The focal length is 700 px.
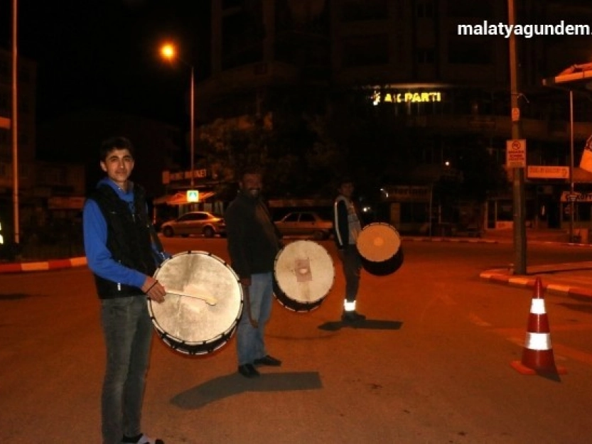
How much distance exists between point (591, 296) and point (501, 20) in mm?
43184

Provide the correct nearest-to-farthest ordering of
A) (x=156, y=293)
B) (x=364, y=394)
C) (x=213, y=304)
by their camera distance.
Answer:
(x=156, y=293), (x=213, y=304), (x=364, y=394)

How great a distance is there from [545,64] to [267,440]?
176 ft

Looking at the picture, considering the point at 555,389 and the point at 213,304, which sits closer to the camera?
the point at 213,304

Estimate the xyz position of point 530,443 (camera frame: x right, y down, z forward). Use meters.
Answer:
(1.61, 1.53, 4.95)

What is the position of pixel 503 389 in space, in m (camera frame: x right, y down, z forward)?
(1.84, 1.49, 6.35)

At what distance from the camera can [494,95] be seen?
50.1 metres

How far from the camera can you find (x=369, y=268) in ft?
35.7

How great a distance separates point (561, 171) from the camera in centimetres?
3048

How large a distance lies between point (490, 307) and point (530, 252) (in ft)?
53.3

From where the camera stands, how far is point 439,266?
774 inches

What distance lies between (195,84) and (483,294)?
153ft

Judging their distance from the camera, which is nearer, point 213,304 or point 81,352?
point 213,304

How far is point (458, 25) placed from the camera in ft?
164

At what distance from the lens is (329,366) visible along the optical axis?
281 inches

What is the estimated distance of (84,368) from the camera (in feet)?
22.9

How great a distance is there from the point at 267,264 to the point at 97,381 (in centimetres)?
192

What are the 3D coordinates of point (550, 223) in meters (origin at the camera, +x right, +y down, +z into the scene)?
(19.19, 0.11, 54.31)

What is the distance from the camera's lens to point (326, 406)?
5.73 m

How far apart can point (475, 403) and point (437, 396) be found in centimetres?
34

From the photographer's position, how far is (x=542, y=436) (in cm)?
510

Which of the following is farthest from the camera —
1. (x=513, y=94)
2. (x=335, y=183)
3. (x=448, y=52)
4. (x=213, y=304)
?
(x=448, y=52)
